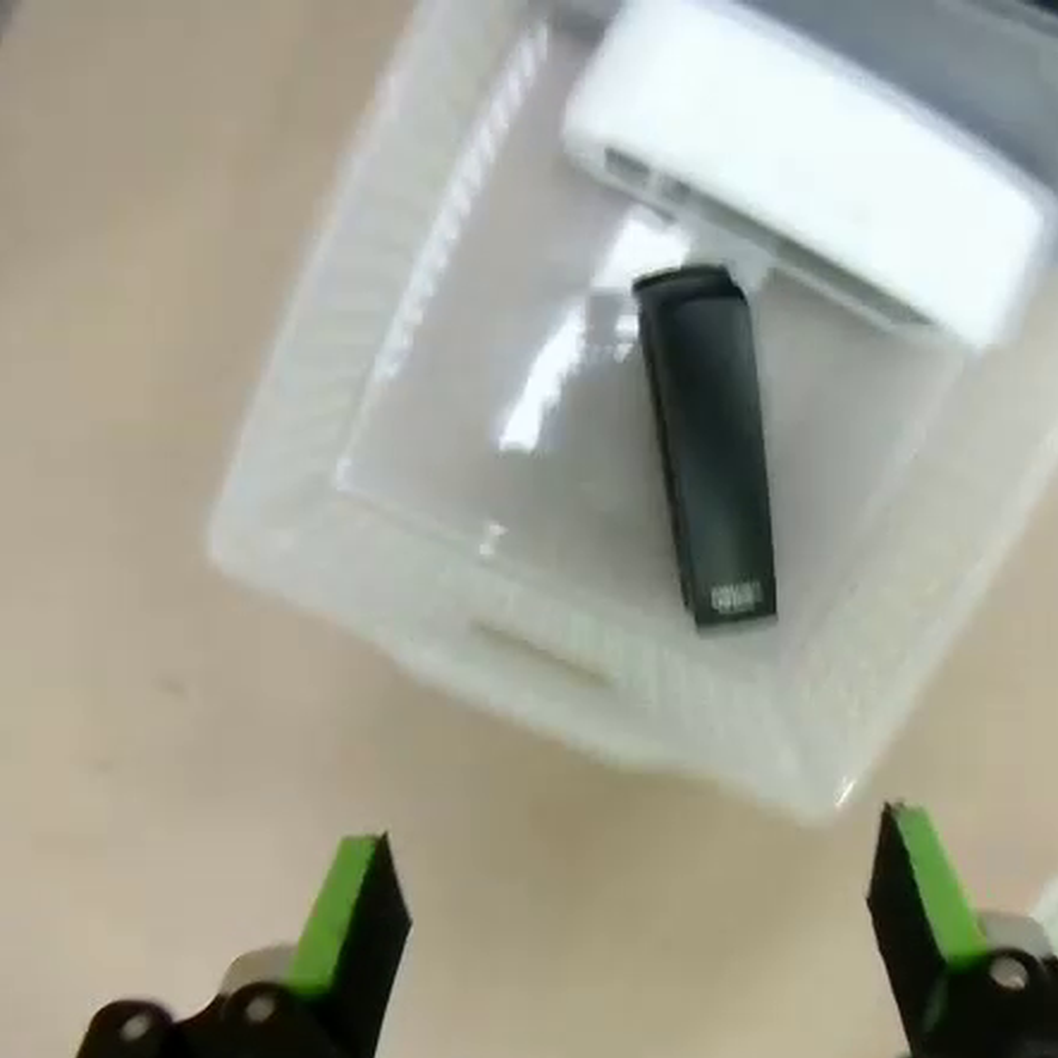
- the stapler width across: 3 centimeters
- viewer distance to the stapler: 27 centimeters
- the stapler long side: 12 centimeters
